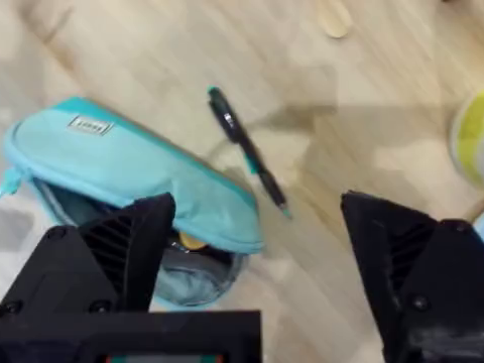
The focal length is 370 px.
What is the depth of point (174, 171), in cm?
30.2
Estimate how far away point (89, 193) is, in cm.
26.8
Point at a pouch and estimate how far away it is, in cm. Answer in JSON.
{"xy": [131, 162], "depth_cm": 28.9}
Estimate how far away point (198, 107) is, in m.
0.35
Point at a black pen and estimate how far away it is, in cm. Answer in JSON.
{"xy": [248, 150], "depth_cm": 35.2}
